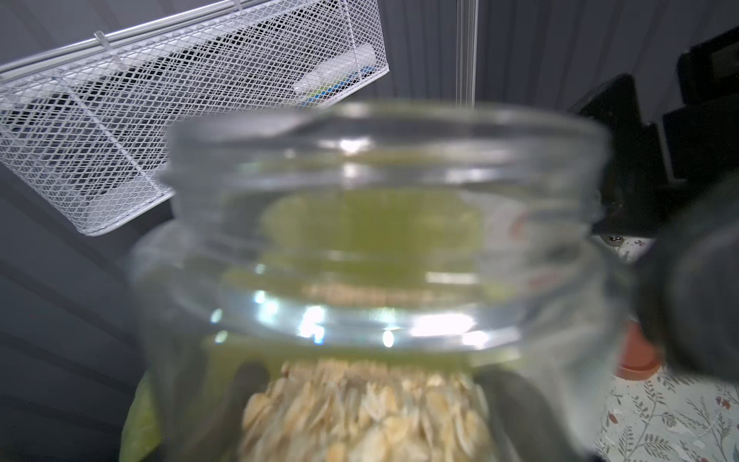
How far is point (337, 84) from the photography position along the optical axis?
13.97 inches

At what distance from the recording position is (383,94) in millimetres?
544

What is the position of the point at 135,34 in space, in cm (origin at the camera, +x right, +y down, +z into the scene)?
(-24.1, -18.9, 26.6)

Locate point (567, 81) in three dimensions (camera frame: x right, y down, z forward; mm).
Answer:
(429, -303, 560)

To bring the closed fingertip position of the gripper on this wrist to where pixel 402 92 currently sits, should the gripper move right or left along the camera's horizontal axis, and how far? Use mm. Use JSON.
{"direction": "right", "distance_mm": 73}

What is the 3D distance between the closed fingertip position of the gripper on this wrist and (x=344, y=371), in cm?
1.6

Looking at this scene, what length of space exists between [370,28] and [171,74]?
0.844 feet

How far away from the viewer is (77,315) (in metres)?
0.33

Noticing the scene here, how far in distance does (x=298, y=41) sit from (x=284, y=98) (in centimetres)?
7.2

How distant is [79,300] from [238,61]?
34.9 cm

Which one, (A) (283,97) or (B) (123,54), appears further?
(A) (283,97)

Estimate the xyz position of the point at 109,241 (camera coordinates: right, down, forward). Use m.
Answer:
(-0.331, 0.013, 0.330)

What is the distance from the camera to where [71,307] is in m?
0.33

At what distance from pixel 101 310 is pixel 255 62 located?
37.4 centimetres

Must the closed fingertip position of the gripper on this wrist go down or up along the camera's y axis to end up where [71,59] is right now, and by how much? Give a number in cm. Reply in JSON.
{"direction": "up", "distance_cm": 19.9}

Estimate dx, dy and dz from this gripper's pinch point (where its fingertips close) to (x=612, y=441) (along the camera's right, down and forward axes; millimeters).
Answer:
(306, 197, 229)

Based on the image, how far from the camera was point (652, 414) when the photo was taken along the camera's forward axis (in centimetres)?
33.3

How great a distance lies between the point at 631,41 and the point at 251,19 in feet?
2.08

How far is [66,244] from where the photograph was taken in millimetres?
304

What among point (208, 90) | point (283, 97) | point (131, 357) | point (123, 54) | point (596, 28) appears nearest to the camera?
point (123, 54)

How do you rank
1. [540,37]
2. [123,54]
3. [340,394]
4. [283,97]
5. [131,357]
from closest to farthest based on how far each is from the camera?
[340,394]
[123,54]
[283,97]
[131,357]
[540,37]

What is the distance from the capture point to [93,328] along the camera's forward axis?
35.0 centimetres

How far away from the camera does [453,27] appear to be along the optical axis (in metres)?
0.62

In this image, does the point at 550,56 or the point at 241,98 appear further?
the point at 550,56

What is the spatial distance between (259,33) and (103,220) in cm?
26.6

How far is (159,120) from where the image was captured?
0.970 feet
